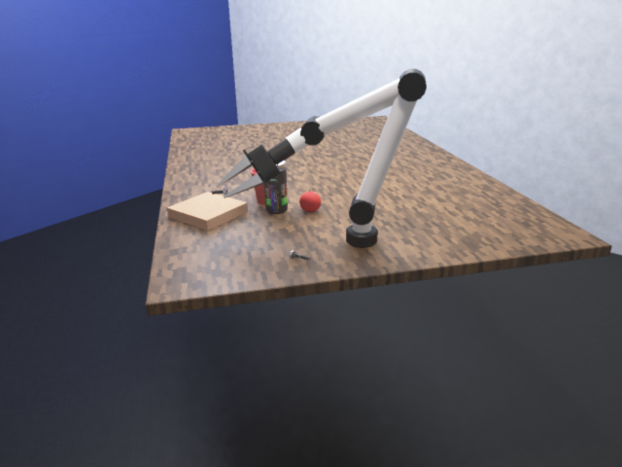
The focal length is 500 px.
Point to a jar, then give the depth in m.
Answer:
(277,192), 1.411 m

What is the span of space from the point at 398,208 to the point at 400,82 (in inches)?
18.91

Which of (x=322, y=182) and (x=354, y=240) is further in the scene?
(x=322, y=182)

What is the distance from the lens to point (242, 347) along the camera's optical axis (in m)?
2.308

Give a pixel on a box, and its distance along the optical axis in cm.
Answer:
(207,210), 139.8 cm

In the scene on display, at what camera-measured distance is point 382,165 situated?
1.156 m

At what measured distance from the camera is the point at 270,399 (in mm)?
2005

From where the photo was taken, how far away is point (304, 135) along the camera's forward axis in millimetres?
1251

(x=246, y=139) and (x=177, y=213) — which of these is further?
(x=246, y=139)

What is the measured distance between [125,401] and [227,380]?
41.0 centimetres

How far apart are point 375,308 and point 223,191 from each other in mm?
1500

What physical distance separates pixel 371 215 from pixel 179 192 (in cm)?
72.4

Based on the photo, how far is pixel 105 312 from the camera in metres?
2.592

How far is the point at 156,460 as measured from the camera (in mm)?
1745

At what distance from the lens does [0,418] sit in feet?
6.350

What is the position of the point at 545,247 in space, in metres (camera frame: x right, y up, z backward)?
(0.575, -0.034, -1.223)

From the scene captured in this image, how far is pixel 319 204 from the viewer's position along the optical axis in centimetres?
143.3

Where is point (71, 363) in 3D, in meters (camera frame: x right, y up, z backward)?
(-1.069, -0.579, -2.229)

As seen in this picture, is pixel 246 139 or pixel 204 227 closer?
pixel 204 227
